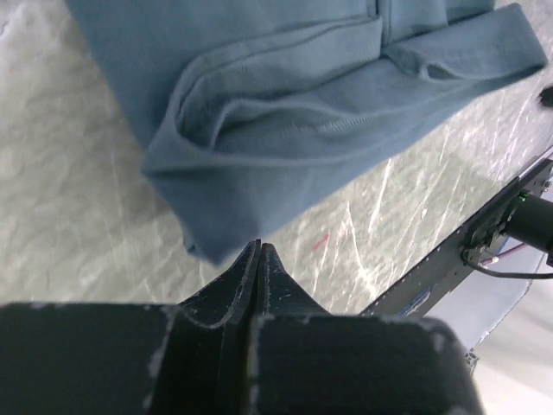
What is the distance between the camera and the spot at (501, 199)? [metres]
0.438 m
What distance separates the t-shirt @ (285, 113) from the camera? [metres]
0.151 m
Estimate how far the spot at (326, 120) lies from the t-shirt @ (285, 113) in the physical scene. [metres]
0.020 m
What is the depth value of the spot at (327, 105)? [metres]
0.156 m
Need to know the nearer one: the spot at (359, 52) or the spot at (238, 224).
The spot at (238, 224)
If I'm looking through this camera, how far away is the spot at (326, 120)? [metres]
0.157 m
